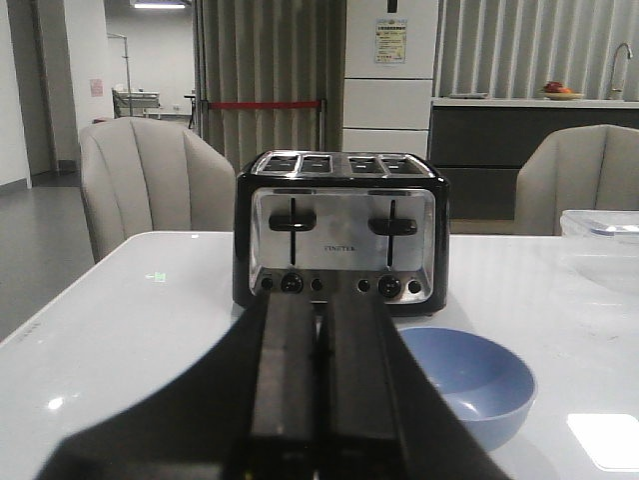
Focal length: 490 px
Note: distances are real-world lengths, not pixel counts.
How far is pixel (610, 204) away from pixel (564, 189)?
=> 14.2cm.
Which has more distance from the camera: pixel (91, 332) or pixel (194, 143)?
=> Pixel (194, 143).
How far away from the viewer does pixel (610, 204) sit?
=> 158.4cm.
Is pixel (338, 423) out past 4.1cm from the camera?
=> Yes.
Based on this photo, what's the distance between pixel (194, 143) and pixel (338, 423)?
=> 163.6cm.
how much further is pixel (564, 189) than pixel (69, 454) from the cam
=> 156.6cm.
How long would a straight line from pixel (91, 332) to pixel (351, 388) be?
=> 54.8cm.
